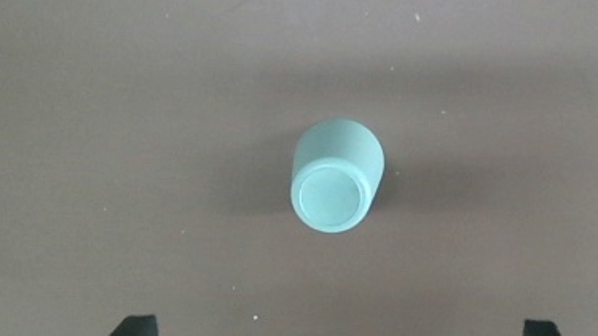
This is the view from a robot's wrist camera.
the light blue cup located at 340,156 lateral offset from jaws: Left 2 centimetres
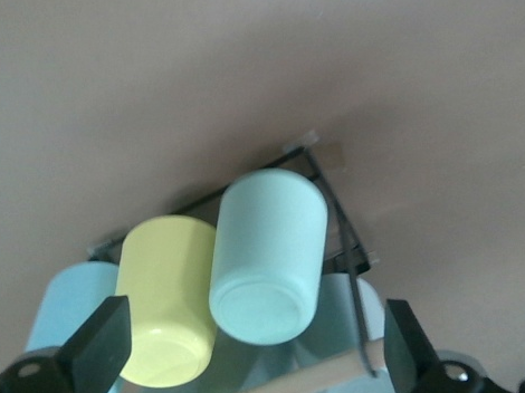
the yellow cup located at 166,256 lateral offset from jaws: Left 6 centimetres
